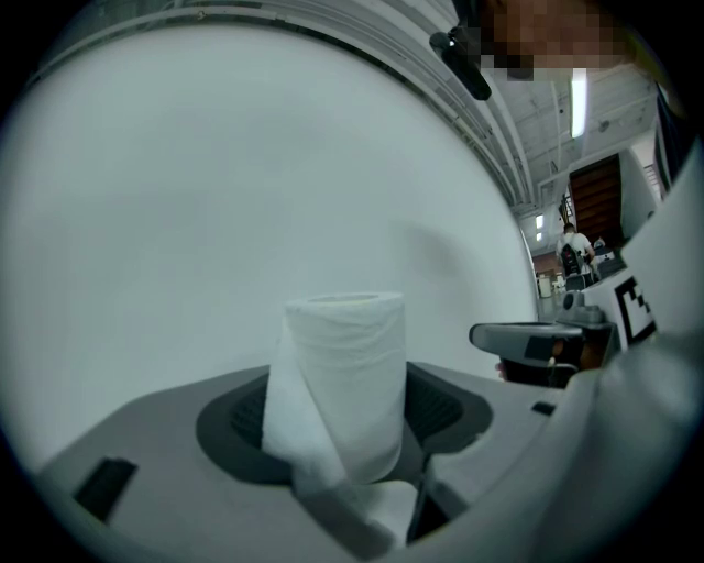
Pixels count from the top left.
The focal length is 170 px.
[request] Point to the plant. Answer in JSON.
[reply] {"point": null}
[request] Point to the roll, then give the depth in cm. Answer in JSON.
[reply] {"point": [343, 374], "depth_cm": 6}
